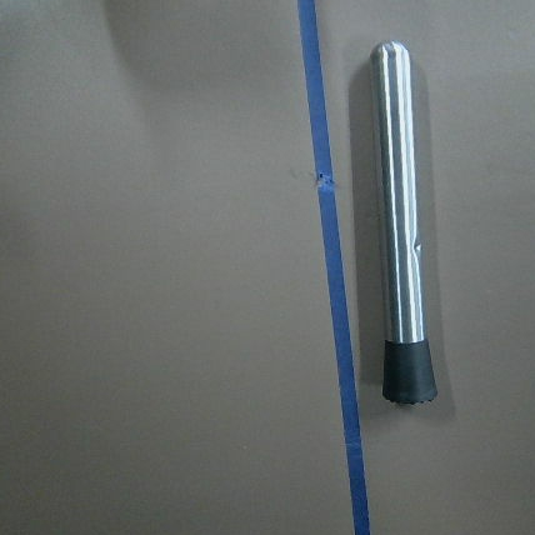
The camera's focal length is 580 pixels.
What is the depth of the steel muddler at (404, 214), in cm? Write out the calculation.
True size ≈ 20.6 cm
Opposite edges: (399, 42), (410, 403)
Size in the image = sqrt((410 - 399)^2 + (403 - 42)^2) = 361 px
Distance = focal length * true size / size in the image = 580 * 20.6 / 361 = 33.1 cm
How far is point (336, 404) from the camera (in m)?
0.36
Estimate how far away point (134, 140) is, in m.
0.34
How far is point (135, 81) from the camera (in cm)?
34.1
